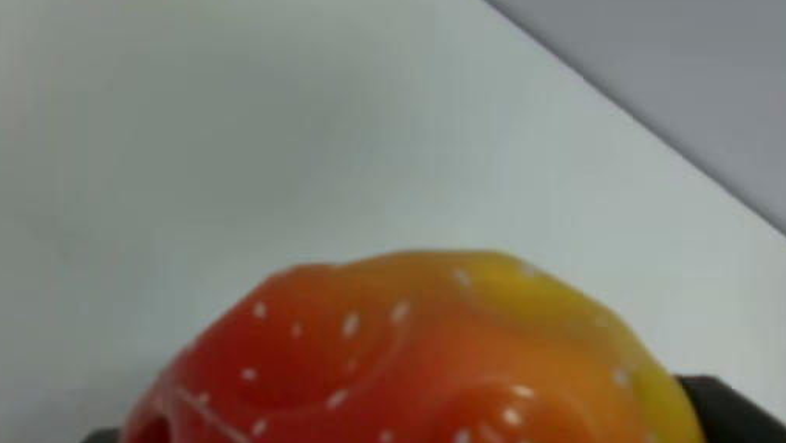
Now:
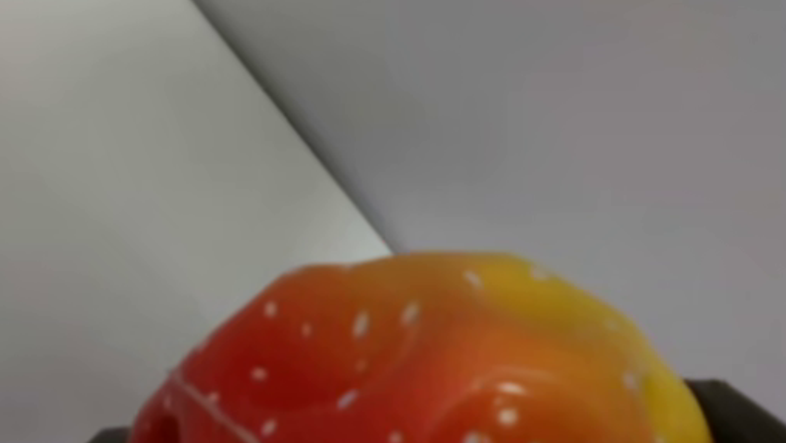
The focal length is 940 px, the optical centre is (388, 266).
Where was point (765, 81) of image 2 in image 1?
out of view
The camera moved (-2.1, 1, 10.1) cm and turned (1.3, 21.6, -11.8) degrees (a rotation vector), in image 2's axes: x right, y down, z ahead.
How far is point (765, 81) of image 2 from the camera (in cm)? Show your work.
Match in image 1: out of view, so can't triangulate
Estimated depth ≈ 19.0 cm
